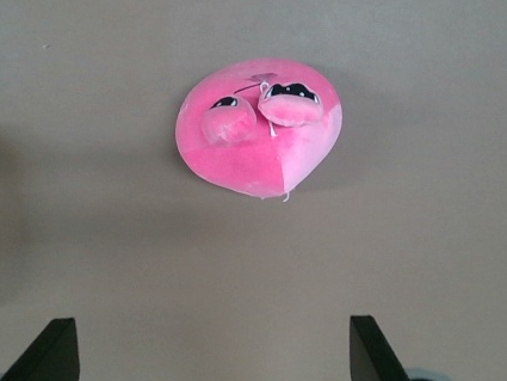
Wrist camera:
The side of the gripper that the pink toy is on is the right.
Ignoring sideways offset, the pink toy is ahead of the fingertips along the approach axis by 28.5 centimetres.
Measured in the wrist cam image, the pink toy's vertical distance from the end effector's aim line is 5.8 centimetres up.
